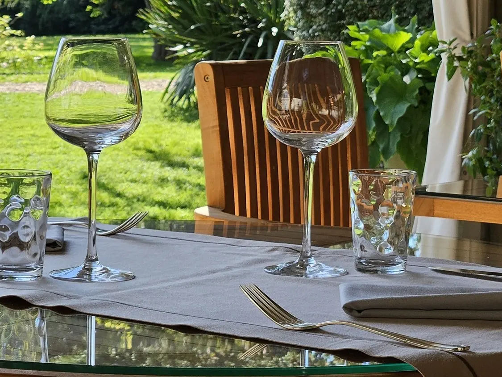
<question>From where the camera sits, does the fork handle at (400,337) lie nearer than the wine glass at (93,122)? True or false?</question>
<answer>true</answer>
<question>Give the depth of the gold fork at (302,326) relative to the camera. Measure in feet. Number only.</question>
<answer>3.6</answer>
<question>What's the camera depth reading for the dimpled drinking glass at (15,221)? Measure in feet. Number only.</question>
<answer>4.0</answer>
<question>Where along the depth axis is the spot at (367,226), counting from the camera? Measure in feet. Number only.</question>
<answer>4.2</answer>
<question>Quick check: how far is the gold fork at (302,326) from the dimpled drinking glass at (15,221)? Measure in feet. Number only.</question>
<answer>1.0</answer>
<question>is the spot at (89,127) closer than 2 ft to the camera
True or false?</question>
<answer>false</answer>
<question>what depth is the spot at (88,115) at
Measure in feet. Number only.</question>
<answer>4.0</answer>
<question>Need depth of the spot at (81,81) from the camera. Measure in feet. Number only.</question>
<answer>4.0</answer>
